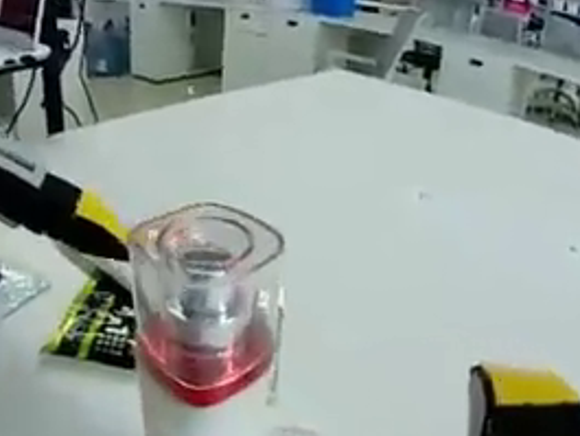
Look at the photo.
Find the distance between the point at (193, 82) and the camera. Report lengths in cm. Answer: 370.6
Which is farther away in this picture, the point at (187, 384) or the point at (77, 233)? Answer: point at (77, 233)
does the point at (421, 323) exceed 59 cm in distance from the camera Answer: no
